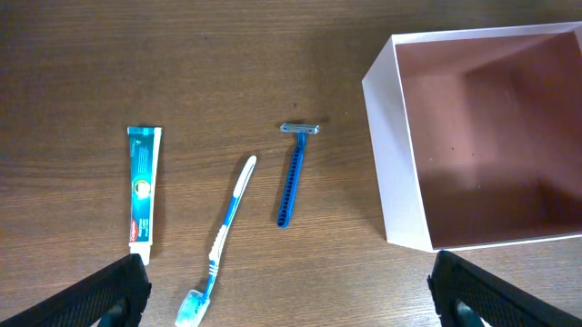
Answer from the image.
How far apart sideways are the gripper tips and the blue razor located at (x=304, y=130), and in what direction? Report lengths in cm.
Right 1.4 centimetres.
How far does the hand have to reach forward to get level with the toothpaste tube?
(A) 22.8 centimetres (B) 66.3 centimetres (C) 113.0 centimetres (D) 38.9 centimetres
(A)
How far left or right should I steer the arm to line up with the toothpaste tube?
(A) right 16.0 centimetres (B) left 16.0 centimetres
(B)
How far back from the lens is the blue razor located at (x=304, y=130)?
(A) 32.5 centimetres (B) 20.3 centimetres
(A)
